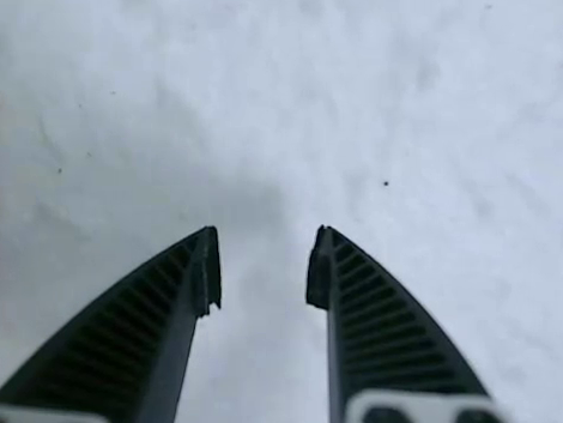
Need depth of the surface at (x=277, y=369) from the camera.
0.148 m
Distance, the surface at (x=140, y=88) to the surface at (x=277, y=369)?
0.081 m
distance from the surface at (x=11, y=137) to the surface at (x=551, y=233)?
0.134 m
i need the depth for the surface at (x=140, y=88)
0.126 m
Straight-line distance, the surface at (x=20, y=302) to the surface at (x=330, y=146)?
0.089 m
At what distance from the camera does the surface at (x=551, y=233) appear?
0.140 m
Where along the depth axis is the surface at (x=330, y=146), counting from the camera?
0.132 m
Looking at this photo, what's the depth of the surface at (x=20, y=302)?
0.140 m
